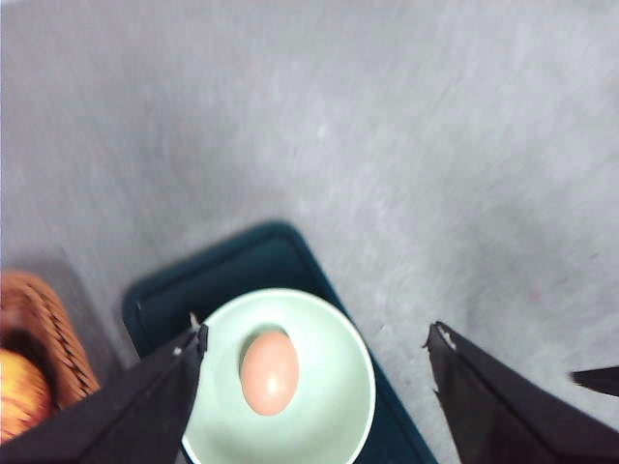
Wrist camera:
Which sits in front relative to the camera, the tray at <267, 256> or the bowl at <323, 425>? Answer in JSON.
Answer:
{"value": "bowl"}
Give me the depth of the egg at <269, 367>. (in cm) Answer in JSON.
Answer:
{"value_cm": 33.9}
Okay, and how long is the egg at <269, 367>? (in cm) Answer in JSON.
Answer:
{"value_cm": 6.3}
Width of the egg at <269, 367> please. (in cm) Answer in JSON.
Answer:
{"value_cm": 4.5}
